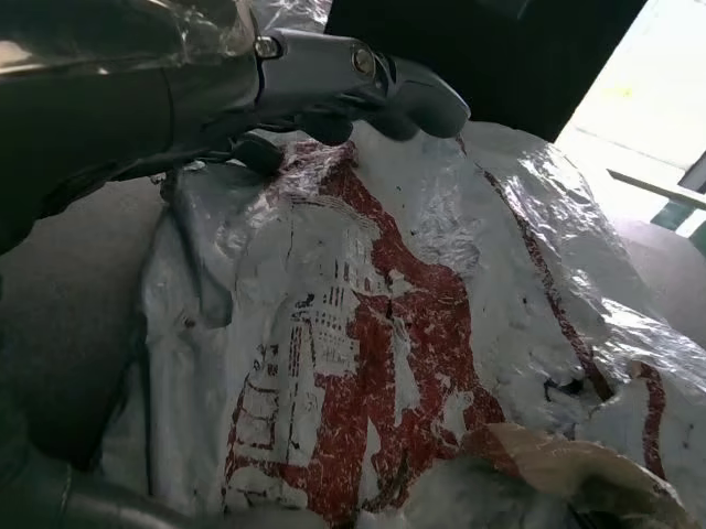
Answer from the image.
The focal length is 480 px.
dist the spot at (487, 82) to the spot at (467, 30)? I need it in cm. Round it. 3 centimeters
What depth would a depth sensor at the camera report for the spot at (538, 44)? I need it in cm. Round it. 23 centimeters
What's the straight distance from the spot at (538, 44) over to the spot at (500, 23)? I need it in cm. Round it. 2 centimeters
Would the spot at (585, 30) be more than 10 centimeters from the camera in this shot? yes
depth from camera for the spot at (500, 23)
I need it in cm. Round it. 23 centimeters
